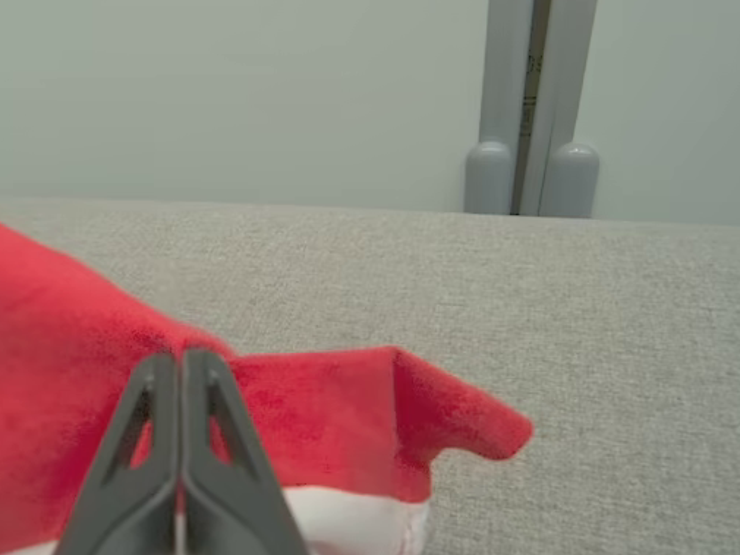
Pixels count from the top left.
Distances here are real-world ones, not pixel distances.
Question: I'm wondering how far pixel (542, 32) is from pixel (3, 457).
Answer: 25.7 inches

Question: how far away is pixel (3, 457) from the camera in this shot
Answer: 4.6 inches

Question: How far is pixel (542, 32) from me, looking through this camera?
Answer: 27.1 inches

